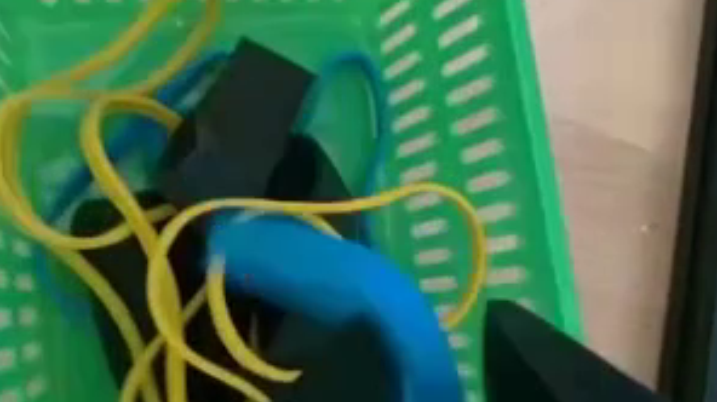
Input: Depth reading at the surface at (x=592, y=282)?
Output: The surface at (x=592, y=282) sits 0.23 m from the camera.
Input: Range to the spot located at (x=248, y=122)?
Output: Relative to the camera, the spot located at (x=248, y=122) sits at a depth of 0.17 m.
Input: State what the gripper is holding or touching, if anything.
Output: It isn't clear that the gripper is holding anything, as only a blurry dark shape shows at the bottom edge.
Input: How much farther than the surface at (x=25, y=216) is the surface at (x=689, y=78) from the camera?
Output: From the viewpoint, the surface at (x=689, y=78) is farther than the surface at (x=25, y=216) by approximately 0.11 m.
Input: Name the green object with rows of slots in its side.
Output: A plastic basket
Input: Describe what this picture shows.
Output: A green plastic basket with slotted sides holds tangled yellow cords, a thick blue curved item and some black objects, on a pale surface.
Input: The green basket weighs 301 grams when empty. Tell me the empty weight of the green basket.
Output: The green basket weighs 301 grams when empty.
